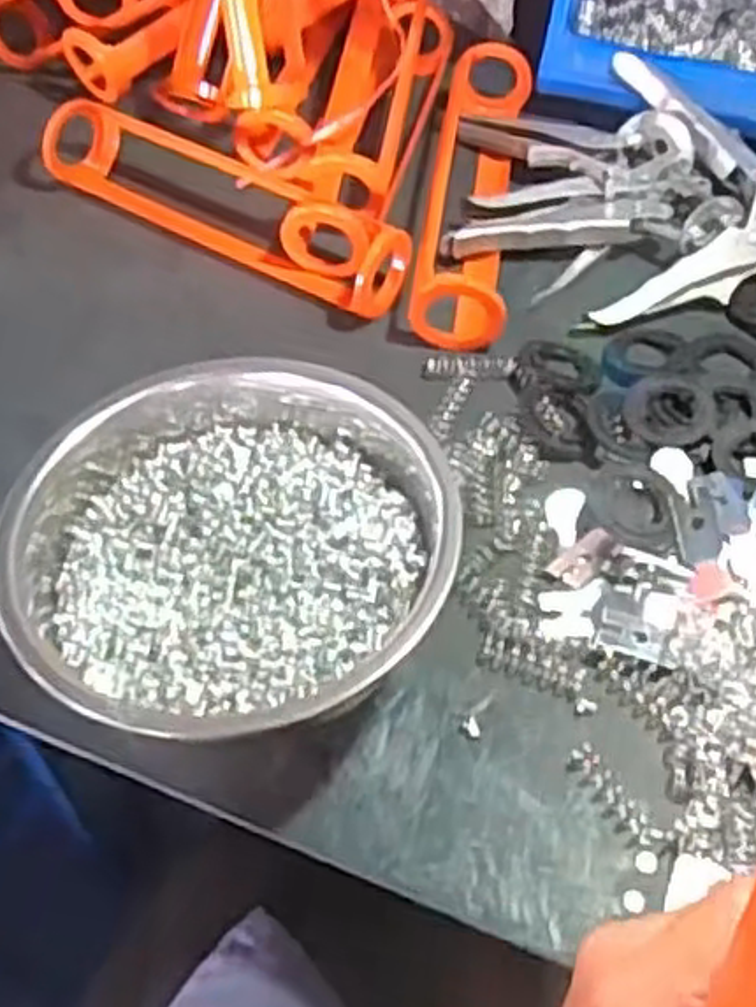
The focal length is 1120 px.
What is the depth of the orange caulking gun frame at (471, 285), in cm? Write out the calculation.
Opposite edges: (503, 42), (450, 352)
Actual span ≈ 19.4 cm
Apparent span = √((503 - 450)² + (352 - 42)²) = 314 px
Distance = focal length × actual span / apparent span = 1120 × 19.4 / 314 = 69.2 cm
